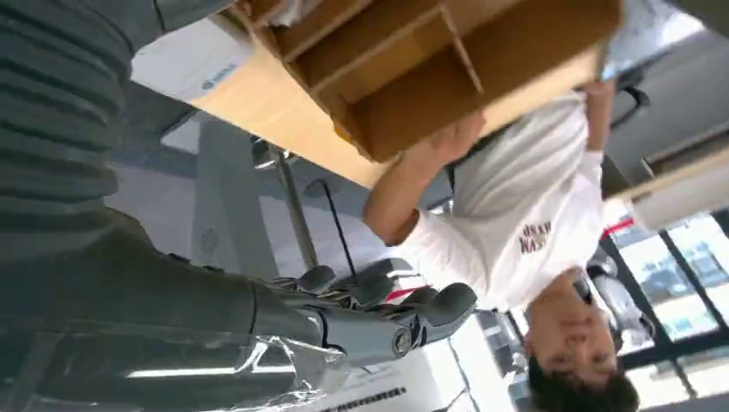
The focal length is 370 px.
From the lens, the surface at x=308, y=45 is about 22.9 cm away.
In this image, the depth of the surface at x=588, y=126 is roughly 86.7 cm.
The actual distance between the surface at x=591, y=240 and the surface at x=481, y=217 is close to 30.8 cm.
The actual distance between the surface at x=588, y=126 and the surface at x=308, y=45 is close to 85.4 cm.
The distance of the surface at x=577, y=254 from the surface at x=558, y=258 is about 7.2 cm.
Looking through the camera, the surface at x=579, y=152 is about 81.7 cm away.
